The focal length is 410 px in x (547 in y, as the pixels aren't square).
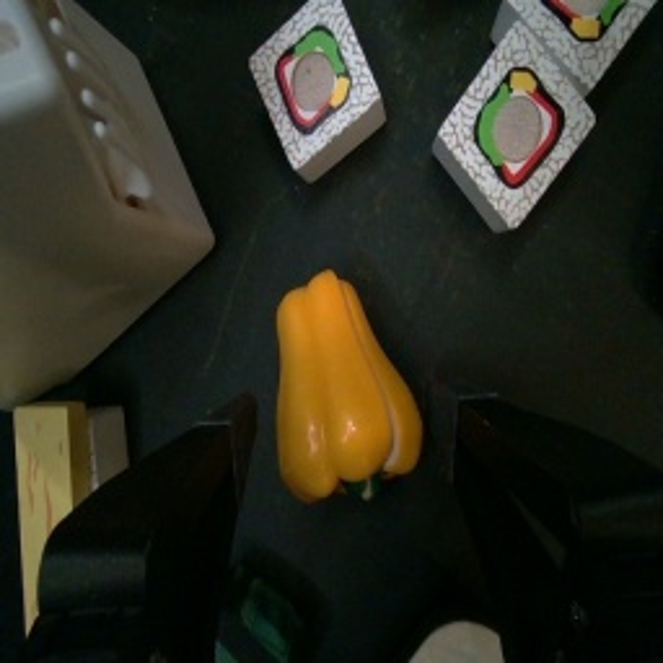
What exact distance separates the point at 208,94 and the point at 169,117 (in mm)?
19

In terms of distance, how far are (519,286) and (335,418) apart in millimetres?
82

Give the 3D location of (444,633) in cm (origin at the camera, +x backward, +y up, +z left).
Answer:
(-13.3, -7.4, -3.7)

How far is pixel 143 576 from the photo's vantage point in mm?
68

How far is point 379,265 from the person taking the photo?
163mm

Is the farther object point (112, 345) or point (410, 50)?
point (112, 345)

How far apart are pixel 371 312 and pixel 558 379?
0.073 metres

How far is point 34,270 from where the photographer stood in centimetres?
11.2

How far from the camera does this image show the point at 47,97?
0.075 m

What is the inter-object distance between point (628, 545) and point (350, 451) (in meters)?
0.070

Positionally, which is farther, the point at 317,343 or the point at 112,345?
the point at 112,345

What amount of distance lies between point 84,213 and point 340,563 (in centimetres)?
13.8

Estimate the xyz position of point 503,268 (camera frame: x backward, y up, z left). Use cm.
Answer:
(-15.4, 1.9, -6.5)

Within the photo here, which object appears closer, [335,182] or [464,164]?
[464,164]

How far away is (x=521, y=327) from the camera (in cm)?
15.4

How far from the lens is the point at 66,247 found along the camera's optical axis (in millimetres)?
112

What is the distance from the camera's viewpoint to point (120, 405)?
0.617ft

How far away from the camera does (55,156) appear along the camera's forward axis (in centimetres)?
8.6

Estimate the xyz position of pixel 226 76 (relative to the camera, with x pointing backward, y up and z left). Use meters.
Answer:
(-0.170, 0.082, 0.045)

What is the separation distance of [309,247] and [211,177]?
0.049 m

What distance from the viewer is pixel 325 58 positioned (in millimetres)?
141
